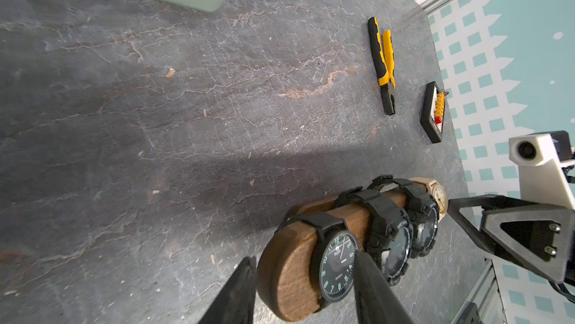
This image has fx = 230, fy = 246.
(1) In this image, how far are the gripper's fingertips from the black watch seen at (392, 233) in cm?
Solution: 9.6
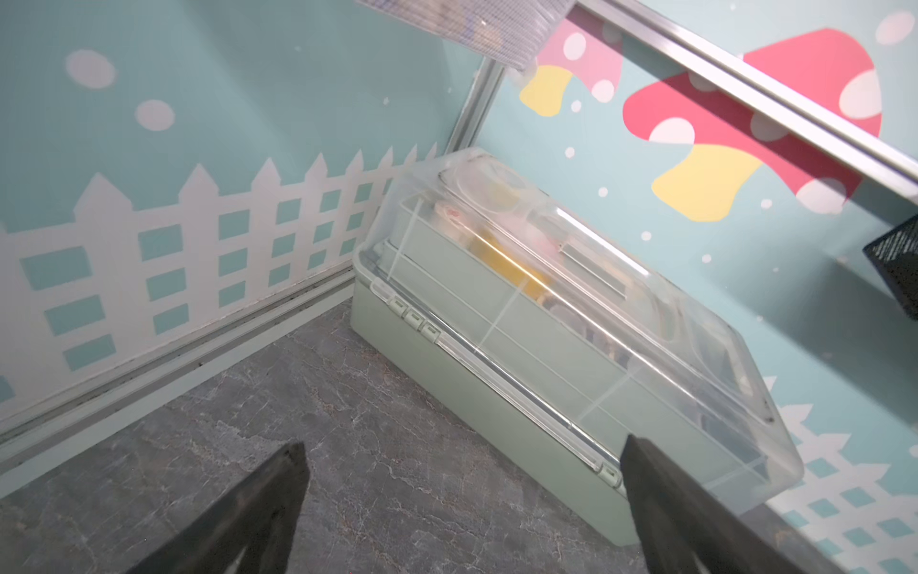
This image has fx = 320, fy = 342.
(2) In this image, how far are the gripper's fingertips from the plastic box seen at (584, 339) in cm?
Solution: 18.9
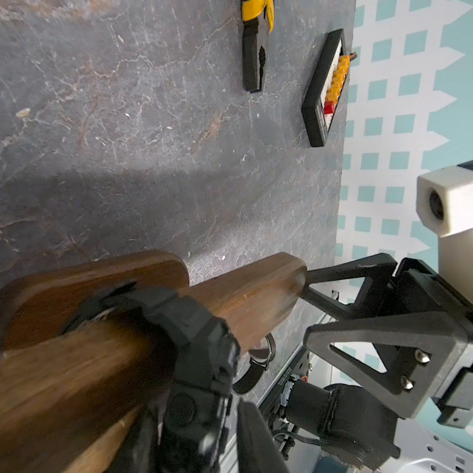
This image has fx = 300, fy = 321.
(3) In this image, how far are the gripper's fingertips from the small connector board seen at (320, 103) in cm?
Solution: 40.8
